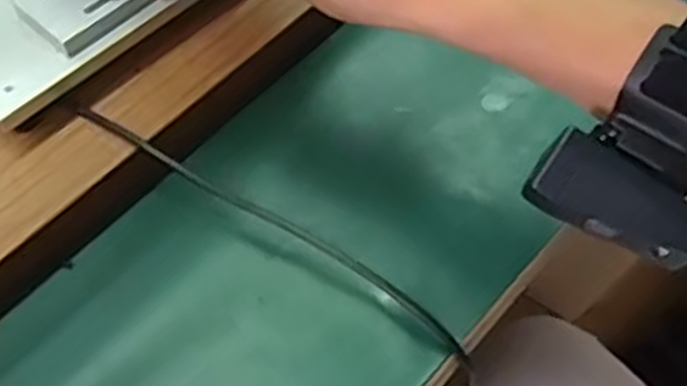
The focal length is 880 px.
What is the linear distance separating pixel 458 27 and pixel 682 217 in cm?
11.5

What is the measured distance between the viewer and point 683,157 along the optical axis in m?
0.348

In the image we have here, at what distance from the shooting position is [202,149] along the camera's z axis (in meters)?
0.468

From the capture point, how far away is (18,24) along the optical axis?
464mm

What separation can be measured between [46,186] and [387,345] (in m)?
0.185

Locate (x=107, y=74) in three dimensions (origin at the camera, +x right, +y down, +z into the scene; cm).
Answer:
(-12.9, -6.5, 47.1)

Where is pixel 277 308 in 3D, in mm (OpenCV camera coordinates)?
(-32, 54, 420)

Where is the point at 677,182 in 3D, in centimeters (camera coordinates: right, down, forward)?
(13.0, -0.5, 34.8)

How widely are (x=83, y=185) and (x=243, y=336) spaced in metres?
0.110

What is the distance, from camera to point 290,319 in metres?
0.418

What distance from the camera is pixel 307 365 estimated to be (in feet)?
1.336

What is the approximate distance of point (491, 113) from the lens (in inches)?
18.88

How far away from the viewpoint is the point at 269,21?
0.489 m

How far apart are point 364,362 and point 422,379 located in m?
0.027

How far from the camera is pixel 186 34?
488 millimetres

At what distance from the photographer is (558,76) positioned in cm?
35.7
